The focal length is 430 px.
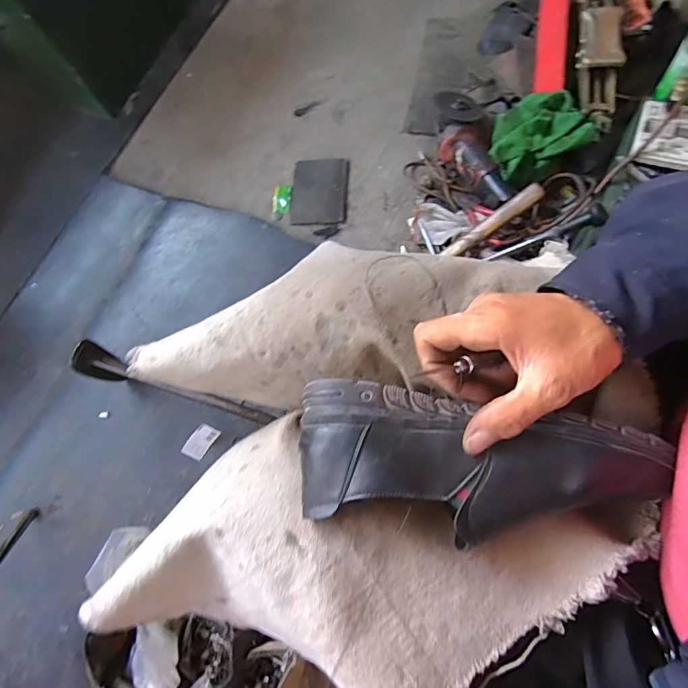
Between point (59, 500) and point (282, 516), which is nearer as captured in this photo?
point (282, 516)

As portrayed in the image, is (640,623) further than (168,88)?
No

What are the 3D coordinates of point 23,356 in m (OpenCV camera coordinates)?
(-0.571, 0.022, 0.773)

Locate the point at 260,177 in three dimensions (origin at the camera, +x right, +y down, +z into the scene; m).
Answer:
(-0.172, -0.342, 0.887)

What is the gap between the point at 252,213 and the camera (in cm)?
87.7

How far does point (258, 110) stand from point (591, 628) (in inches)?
38.73

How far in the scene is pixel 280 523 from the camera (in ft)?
0.958

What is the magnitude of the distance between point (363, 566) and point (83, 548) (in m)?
0.612

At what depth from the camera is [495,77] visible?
33.35 inches

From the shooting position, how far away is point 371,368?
33.6 centimetres

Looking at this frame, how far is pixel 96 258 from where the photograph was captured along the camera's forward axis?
0.846 metres

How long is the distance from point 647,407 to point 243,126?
893 millimetres

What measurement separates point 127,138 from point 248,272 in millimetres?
441

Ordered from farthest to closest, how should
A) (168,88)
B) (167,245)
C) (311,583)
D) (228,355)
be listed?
(168,88) > (167,245) > (228,355) > (311,583)

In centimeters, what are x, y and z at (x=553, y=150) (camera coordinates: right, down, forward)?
(34.6, -32.0, 71.5)

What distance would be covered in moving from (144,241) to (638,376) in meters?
0.849

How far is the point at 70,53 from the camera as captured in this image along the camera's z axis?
0.772 metres

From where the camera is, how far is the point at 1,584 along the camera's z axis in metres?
0.653

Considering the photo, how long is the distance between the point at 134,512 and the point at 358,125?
2.774 ft

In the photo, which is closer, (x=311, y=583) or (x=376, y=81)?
(x=311, y=583)

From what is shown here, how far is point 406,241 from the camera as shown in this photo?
0.831 metres

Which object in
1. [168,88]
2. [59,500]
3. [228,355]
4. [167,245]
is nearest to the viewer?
[228,355]

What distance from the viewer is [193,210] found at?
0.865m
